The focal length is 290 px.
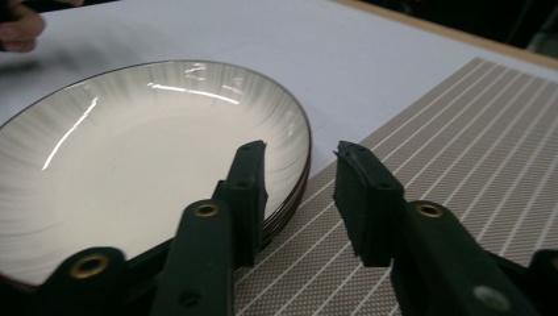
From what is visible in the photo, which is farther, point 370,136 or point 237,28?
point 237,28

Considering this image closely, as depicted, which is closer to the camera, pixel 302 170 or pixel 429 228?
pixel 429 228

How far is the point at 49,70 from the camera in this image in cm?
30.3

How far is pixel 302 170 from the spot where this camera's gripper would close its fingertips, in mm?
48

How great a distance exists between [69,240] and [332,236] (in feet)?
0.50

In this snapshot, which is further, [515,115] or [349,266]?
[515,115]

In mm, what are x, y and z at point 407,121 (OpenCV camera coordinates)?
(114, -32, 254)

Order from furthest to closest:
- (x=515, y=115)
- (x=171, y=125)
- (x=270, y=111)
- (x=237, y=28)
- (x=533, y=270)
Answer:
(x=237, y=28) → (x=515, y=115) → (x=171, y=125) → (x=270, y=111) → (x=533, y=270)

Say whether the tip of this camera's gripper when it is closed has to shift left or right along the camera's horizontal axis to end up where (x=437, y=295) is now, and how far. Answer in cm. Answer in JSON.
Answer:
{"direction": "right", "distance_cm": 2.0}

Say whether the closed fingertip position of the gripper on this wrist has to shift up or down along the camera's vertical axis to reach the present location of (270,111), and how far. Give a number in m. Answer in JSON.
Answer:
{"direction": "up", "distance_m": 0.041}

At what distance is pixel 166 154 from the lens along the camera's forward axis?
0.21m

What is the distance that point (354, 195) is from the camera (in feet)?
0.28

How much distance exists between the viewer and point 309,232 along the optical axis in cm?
17.4

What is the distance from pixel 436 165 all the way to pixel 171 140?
8.00 inches

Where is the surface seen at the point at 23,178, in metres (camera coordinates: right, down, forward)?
(-0.162, 0.013, 0.180)

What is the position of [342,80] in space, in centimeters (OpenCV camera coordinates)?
(6.8, -8.1, 30.3)

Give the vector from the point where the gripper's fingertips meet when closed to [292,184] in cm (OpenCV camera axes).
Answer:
(-0.1, 0.8, 4.6)

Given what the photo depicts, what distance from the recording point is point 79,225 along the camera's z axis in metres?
0.17

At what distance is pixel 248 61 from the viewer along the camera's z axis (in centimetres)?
33.2

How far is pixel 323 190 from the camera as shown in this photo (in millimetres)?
197

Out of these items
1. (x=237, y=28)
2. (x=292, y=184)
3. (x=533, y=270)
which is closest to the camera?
(x=533, y=270)

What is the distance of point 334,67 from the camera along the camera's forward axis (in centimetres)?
32.4

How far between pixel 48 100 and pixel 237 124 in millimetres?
133

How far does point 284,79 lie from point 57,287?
27.7cm

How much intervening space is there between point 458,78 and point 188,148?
11.45 inches

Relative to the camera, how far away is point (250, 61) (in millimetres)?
333

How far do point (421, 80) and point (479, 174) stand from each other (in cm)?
13.6
